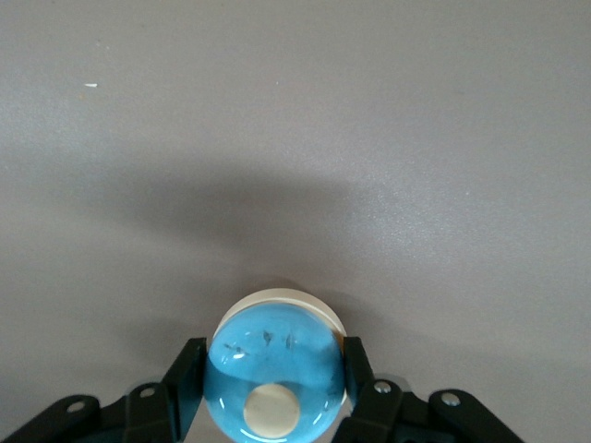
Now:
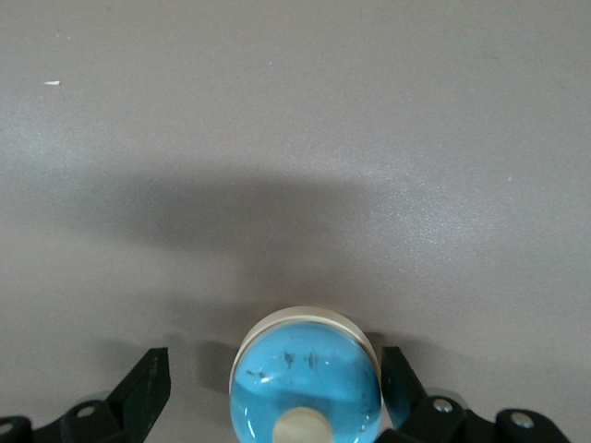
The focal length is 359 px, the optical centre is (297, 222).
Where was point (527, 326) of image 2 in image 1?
[473, 314]
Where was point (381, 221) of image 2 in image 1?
[360, 221]
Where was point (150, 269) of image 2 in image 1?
[164, 248]
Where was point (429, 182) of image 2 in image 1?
[402, 191]
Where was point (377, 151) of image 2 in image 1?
[360, 163]
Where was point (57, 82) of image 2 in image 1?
[95, 85]
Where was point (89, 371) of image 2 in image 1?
[106, 331]
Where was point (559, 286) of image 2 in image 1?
[500, 284]
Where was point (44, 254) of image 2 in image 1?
[74, 229]
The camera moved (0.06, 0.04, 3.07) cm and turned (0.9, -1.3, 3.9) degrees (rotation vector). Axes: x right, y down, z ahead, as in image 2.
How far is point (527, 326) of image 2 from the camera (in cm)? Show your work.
Match in image 1: (473, 314)
Lens distortion: small
With the camera's turn undone = (473, 314) rotated by (-0.9, 1.3, -3.9) degrees = (490, 308)
Parallax in x = 490 - 527 = -37 px
Pixels from centre = 490 - 297 = 193 px
Depth = (focal length * move right - pixels from centre * move ahead) / parallax = (359 * 0.06 - 193 * 3.07) / (-37) = (21.54 - 592.51) / (-37) = -570.97 / (-37) = 15.4 cm
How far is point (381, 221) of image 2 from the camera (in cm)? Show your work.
Match in image 1: (360, 221)
Lens distortion: small
With the camera's turn undone = (360, 221) rotated by (-0.9, 1.3, -3.9) degrees = (368, 222)
Parallax in x = 368 - 381 = -13 px
Pixels from centre = 368 - 297 = 71 px
Depth = (focal length * move right - pixels from centre * move ahead) / parallax = (359 * 0.06 - 71 * 3.07) / (-13) = (21.54 - 217.97) / (-13) = -196.43 / (-13) = 15.1 cm
